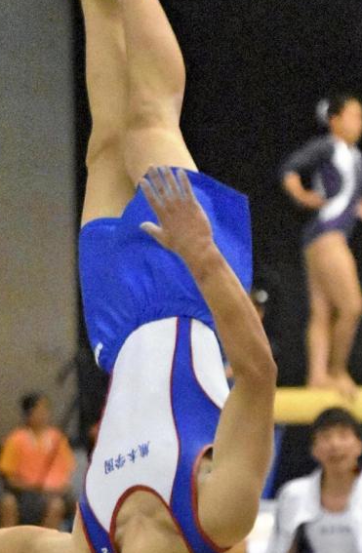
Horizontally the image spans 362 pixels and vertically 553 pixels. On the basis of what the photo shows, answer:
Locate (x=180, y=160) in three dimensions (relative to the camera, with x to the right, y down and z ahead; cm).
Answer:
(0, -29, 812)

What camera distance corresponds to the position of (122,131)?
8.50 m

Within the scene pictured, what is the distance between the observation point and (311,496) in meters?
11.5

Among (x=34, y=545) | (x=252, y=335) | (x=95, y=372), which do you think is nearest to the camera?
(x=252, y=335)

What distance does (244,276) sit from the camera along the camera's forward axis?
8.02m

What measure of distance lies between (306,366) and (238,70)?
221 centimetres

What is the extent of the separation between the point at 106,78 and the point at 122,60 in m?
0.11

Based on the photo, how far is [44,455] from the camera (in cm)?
1731

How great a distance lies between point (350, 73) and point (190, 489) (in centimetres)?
1619

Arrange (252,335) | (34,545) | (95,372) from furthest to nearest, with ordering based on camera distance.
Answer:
1. (95,372)
2. (34,545)
3. (252,335)

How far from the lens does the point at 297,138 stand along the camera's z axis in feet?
76.9

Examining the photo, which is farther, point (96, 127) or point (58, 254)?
point (58, 254)

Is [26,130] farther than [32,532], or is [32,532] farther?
[26,130]

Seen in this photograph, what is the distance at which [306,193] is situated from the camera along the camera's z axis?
16182 mm

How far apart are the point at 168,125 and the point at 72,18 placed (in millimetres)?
15139

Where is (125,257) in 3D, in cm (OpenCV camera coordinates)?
(-14, -5, 800)

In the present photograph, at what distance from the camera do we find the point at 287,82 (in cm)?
2328

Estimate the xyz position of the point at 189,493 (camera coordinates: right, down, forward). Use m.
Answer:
(0.02, 0.47, 7.01)

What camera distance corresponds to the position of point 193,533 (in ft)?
22.7

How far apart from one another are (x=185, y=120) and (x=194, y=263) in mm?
17247

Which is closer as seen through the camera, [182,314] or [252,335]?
[252,335]

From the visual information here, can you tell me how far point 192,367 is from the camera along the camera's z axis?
25.0ft

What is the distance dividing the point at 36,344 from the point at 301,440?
3004 mm
